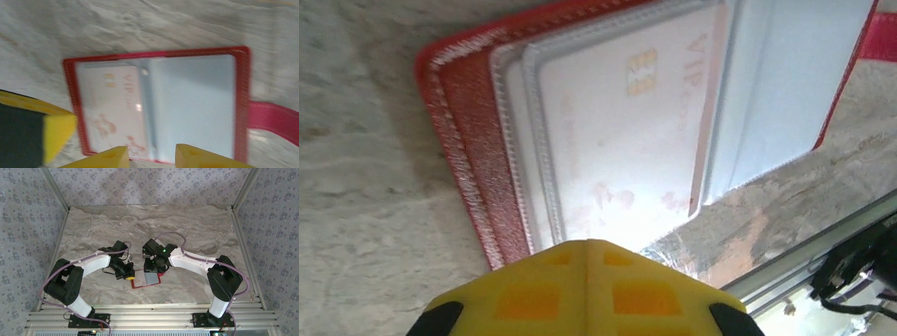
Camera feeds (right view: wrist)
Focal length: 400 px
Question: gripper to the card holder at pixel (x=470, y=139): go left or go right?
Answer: left

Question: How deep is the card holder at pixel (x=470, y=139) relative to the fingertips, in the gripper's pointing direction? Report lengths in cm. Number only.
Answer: 1.1

